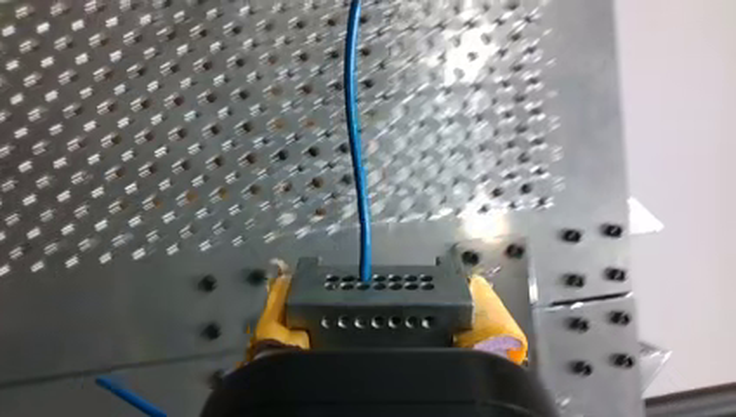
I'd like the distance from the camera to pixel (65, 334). around 12.7 inches
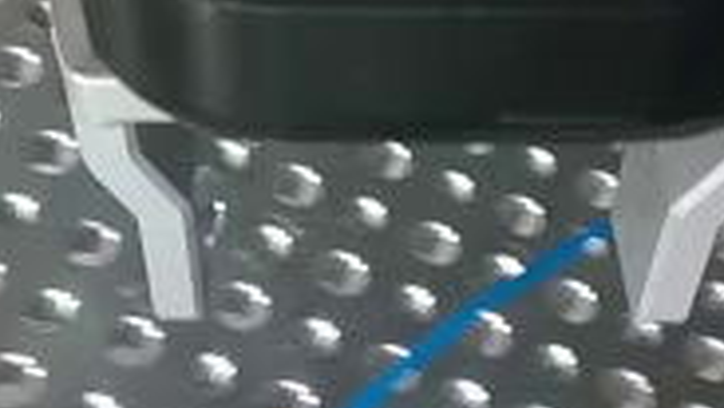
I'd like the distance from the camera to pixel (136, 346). around 7.7 inches
